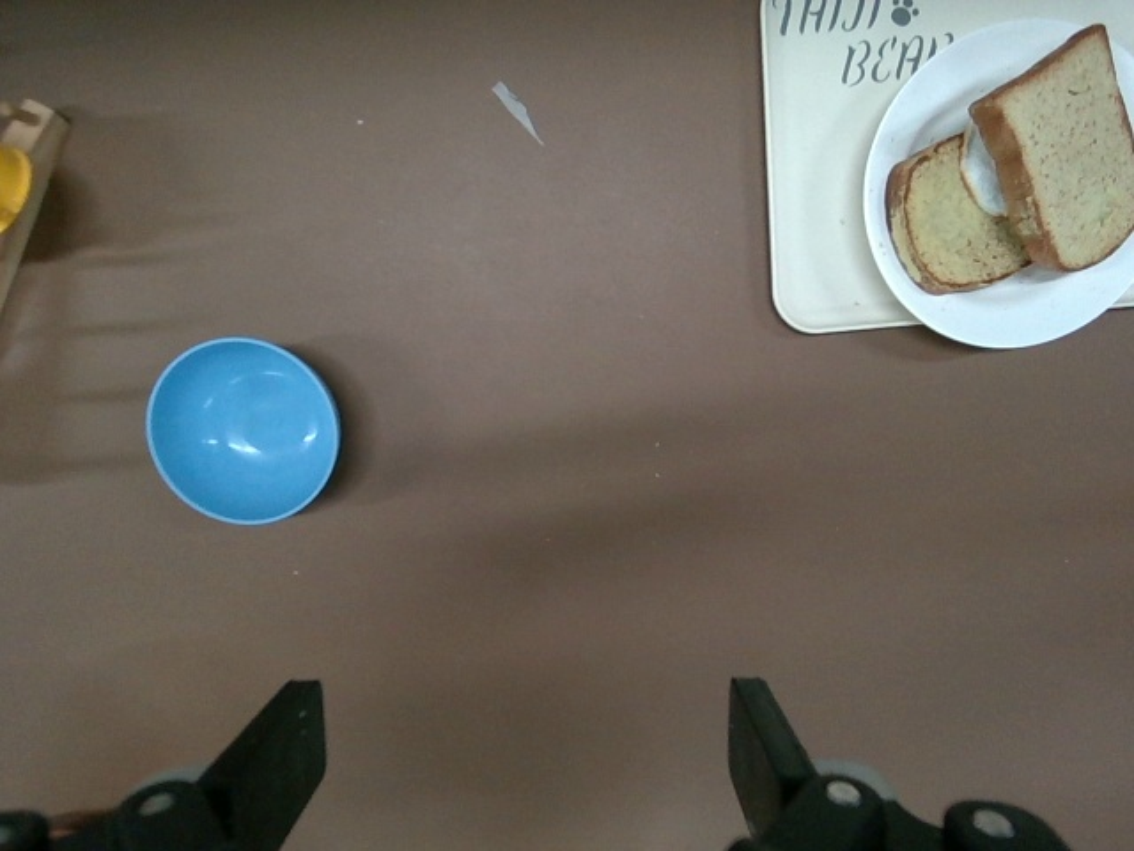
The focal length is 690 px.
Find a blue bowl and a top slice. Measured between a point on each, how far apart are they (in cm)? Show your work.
Blue bowl: pixel (241, 421), depth: about 52.4 cm
Top slice: pixel (1053, 124), depth: about 44.4 cm
Gap in the image plane: about 59.9 cm
Depth gap = 52.4 - 44.4 = 8.0 cm
Straight-line distance = sqrt(gap in the image plane^2 + depth gap^2) = sqrt(59.9^2 + 8.0^2) = 60.4 cm
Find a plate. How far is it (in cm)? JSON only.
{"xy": [1037, 305], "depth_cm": 51.4}
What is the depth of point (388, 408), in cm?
53.7
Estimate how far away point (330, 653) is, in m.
0.569
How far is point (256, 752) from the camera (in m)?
0.119
